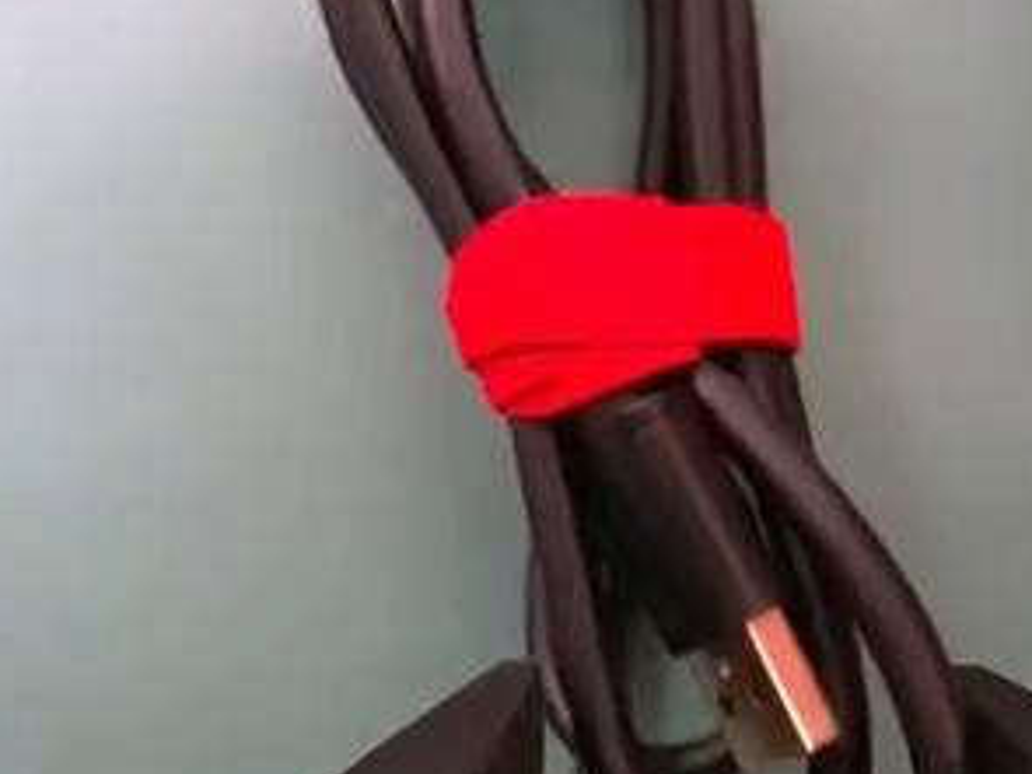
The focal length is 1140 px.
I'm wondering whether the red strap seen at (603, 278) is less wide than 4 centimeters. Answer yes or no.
yes
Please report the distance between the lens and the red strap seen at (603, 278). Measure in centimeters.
9.7 centimeters
